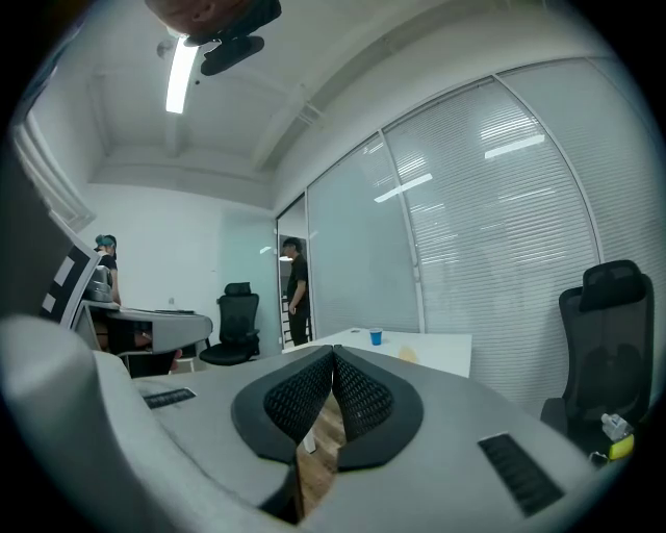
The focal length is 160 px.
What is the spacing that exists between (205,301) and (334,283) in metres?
1.511

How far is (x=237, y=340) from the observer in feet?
4.480

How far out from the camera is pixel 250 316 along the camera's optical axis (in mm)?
1486

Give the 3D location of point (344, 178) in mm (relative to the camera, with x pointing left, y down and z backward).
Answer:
(-111, -772, -1283)

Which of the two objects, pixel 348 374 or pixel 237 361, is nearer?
pixel 348 374

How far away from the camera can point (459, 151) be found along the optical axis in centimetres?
63.0

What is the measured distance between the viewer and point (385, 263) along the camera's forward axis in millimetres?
1000

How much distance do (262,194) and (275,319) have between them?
1.946 m

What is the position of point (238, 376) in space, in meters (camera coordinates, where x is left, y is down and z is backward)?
(0.049, 0.057, -0.064)

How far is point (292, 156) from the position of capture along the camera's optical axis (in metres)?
2.046

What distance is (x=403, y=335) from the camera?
80.1 cm

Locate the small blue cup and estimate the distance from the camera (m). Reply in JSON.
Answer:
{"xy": [376, 336], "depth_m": 0.692}

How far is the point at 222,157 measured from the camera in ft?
6.123

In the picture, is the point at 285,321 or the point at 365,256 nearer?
the point at 365,256

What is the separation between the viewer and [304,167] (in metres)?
1.781

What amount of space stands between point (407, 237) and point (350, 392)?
0.960 metres

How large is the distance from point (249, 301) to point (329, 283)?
89.9cm

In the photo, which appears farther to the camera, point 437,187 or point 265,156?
point 265,156
